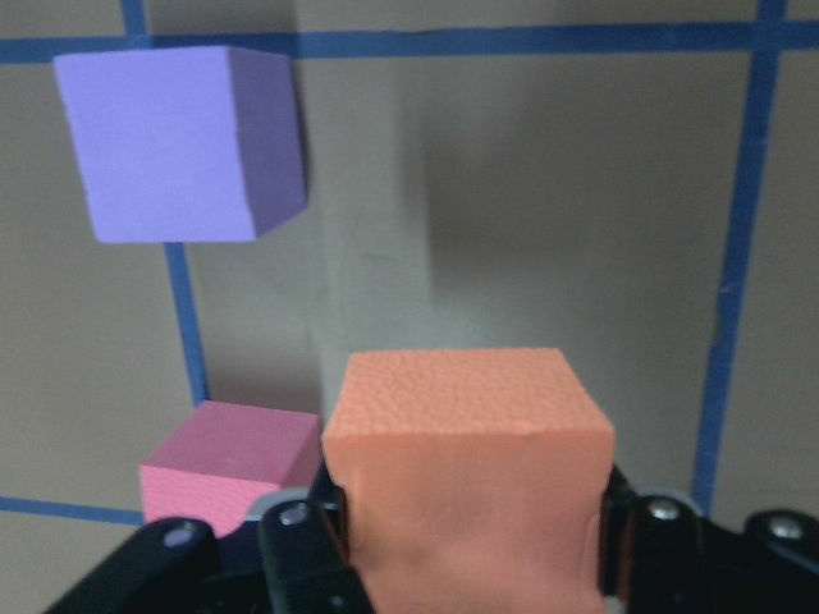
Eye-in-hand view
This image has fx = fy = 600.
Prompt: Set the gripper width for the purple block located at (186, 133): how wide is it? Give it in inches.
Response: Around 3 in across.

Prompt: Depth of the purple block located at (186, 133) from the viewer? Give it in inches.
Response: It's about 8 in away.

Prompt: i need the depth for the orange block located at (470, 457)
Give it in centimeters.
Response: Roughly 12 cm from the viewpoint.

